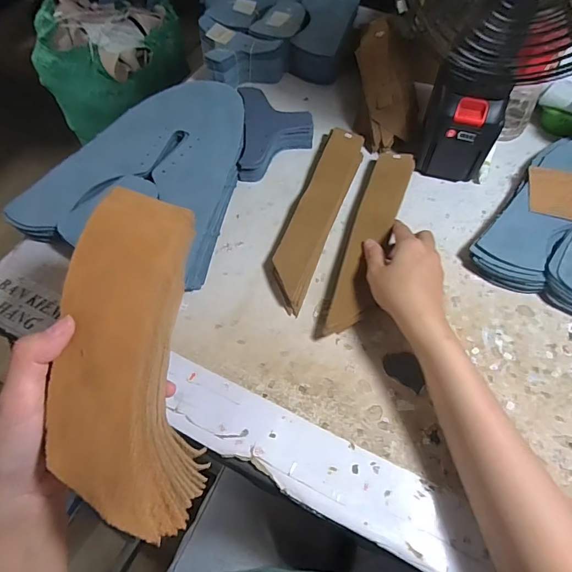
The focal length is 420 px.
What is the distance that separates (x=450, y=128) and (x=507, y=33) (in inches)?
3.69

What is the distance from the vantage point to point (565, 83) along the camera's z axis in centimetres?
50.6

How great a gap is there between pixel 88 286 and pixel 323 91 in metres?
0.494

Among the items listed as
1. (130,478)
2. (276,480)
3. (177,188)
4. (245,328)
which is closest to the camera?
(130,478)

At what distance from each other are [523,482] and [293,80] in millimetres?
567

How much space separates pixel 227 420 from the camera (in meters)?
0.364

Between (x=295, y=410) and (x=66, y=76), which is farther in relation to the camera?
(x=66, y=76)

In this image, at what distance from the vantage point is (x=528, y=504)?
0.905ft

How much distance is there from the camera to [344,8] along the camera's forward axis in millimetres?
603

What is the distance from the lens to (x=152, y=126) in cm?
51.4

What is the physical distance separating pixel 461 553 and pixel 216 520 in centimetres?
30.2

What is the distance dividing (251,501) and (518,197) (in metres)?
0.466

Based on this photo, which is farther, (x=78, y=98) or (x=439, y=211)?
(x=78, y=98)

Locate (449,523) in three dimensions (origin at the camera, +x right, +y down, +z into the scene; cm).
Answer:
(12.9, 18.7, 33.0)

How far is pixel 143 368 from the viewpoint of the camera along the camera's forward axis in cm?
21.8

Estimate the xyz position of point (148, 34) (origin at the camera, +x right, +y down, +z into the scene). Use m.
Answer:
(-0.336, -0.615, 1.030)

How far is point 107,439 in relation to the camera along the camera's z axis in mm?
210

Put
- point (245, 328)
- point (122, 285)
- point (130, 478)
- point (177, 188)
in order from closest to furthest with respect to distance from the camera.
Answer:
point (130, 478), point (122, 285), point (245, 328), point (177, 188)

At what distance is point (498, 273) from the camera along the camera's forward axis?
42.5 cm

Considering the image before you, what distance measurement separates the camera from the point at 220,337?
0.407 meters

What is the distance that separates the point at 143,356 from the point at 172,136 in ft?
1.213

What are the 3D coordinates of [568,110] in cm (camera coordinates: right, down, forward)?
(33.9, -21.1, 50.4)

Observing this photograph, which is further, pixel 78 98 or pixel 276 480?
pixel 78 98
